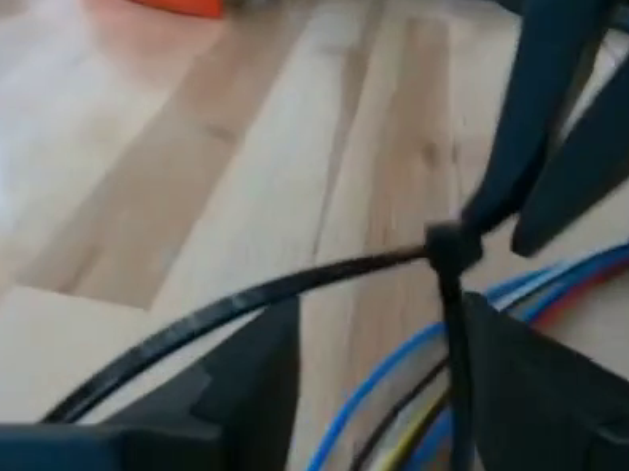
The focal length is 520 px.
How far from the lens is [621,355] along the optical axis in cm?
14.6

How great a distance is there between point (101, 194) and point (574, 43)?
6.47 inches

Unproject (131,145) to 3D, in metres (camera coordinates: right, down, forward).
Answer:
(-0.076, -0.038, 0.217)

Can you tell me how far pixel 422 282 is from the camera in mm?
164

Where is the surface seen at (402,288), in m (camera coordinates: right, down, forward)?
(0.028, 0.017, 0.162)

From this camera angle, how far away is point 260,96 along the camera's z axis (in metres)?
0.252

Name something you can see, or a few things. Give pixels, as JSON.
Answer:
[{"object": "black ziptie", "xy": [290, 287]}, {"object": "cables", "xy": [561, 282]}]

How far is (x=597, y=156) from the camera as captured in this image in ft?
0.276

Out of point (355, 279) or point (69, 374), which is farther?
point (355, 279)

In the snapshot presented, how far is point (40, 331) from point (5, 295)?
0.020 m

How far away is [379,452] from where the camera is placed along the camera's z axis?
124 mm

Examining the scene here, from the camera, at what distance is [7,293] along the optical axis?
156mm

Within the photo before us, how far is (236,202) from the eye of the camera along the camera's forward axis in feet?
0.627

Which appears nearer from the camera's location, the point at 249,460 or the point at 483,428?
the point at 249,460

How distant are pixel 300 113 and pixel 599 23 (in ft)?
0.543

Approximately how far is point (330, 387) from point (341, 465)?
21 millimetres

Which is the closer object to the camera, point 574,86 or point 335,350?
point 574,86

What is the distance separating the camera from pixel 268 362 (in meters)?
0.074
